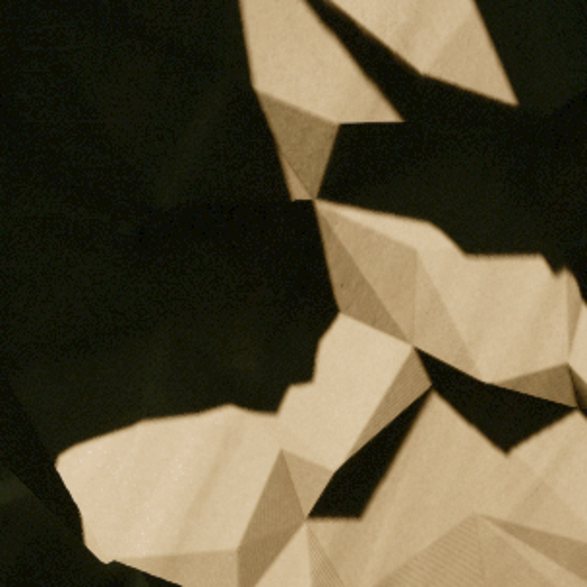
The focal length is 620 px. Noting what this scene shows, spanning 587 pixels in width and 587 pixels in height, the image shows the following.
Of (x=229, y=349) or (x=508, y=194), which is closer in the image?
(x=508, y=194)

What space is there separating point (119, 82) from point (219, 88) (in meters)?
0.61

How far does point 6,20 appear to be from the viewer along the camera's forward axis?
3832mm

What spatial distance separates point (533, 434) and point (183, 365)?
2.31 metres

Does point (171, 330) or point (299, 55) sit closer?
point (299, 55)

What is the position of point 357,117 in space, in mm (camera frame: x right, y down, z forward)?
(341, -899, 3275)

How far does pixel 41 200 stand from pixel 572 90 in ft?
10.2

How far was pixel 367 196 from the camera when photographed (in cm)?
357

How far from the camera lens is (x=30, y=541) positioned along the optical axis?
896 centimetres

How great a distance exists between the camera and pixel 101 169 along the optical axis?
3.65 meters

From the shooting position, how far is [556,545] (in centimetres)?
402

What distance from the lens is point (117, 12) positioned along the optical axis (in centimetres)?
344

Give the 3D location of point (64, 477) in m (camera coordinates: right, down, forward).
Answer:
(-1.44, 1.18, 3.95)

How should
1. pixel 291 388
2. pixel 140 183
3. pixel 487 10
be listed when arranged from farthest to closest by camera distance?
pixel 291 388 > pixel 140 183 > pixel 487 10

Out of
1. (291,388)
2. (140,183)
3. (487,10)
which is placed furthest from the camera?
(291,388)

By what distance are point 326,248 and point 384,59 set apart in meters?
1.09

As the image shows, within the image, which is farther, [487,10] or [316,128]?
[316,128]

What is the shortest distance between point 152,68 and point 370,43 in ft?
3.83

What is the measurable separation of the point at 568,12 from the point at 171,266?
102 inches

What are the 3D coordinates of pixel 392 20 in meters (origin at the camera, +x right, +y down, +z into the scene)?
(0.47, -1.27, 3.00)

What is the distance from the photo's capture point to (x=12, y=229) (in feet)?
13.3

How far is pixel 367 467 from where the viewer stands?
4057 mm

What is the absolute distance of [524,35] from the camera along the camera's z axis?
3.02 m
